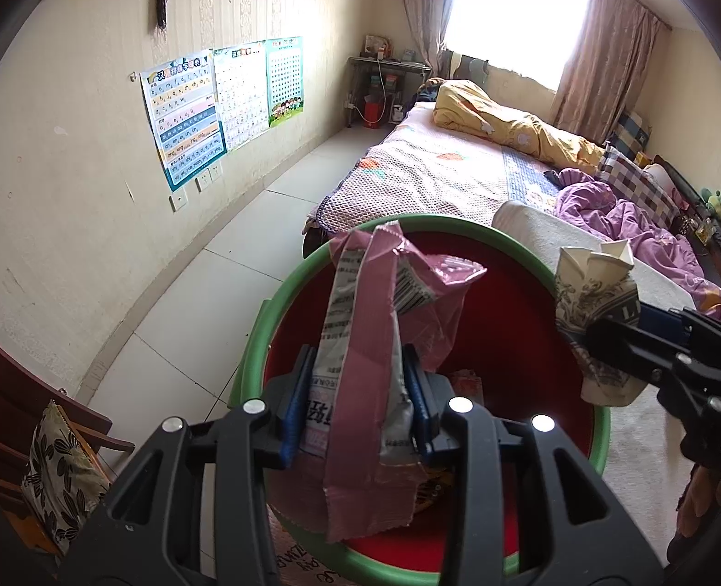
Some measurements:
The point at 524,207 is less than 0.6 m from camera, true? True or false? true
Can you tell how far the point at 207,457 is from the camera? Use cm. Maybe 6.2 cm.
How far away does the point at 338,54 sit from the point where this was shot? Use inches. About 67.2 in from the camera.
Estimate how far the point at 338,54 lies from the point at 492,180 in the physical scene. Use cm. roughly 177.5 cm
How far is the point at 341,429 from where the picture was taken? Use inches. The camera is 3.0 in from the point at 341,429.
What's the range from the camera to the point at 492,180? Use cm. The camera is 107.7 cm from the point at 492,180.
